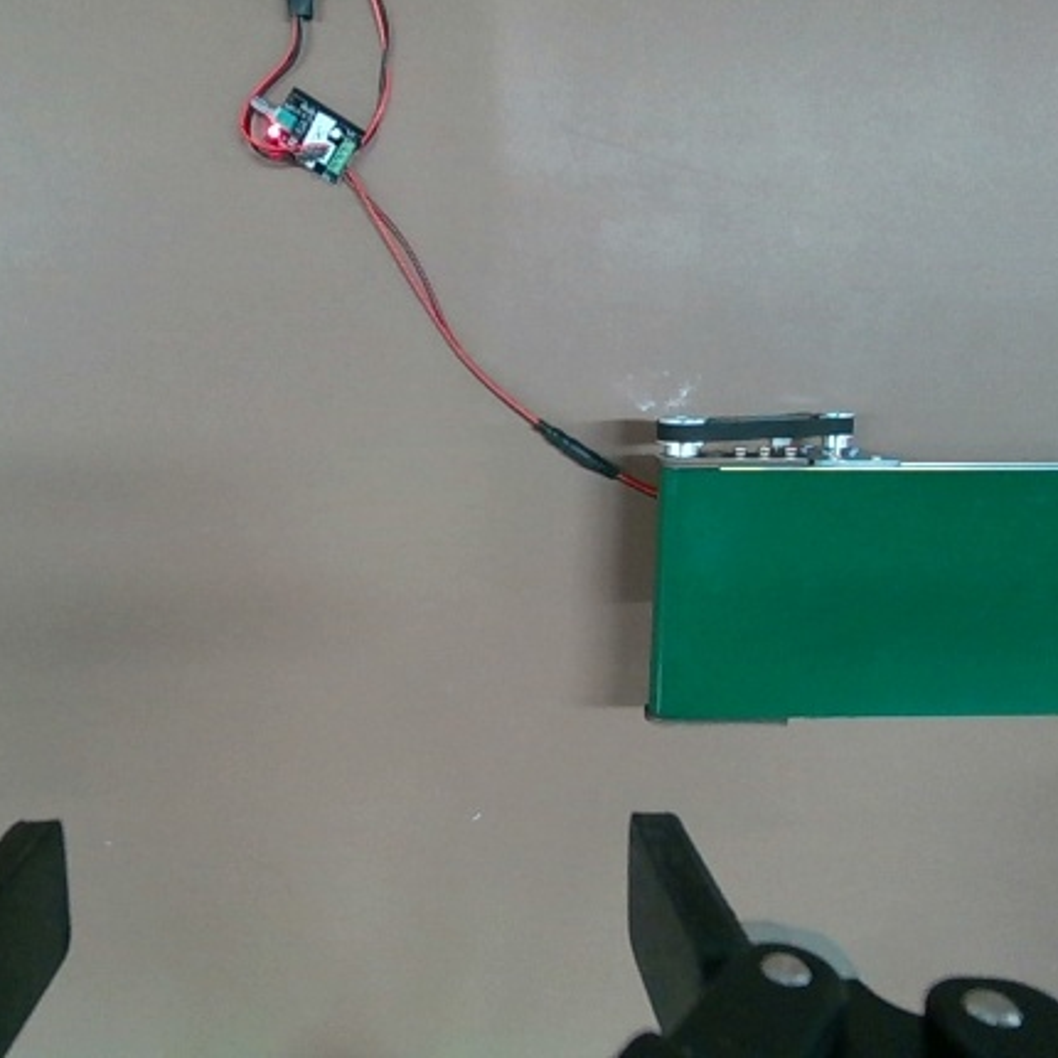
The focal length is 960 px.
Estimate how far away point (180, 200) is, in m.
0.568
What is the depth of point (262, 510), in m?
0.603
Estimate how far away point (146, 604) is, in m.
0.613
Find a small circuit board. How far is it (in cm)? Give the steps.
Location: (326, 136)
Endpoints: (274, 111), (350, 158)
Size in the image = sqrt((350 - 274)^2 + (158 - 111)^2) = 89 px
Physical size: about 5.1 cm
Distance from the camera = focal length * physical size / size in the image = 960 * 5.1 / 89 = 55.0 cm
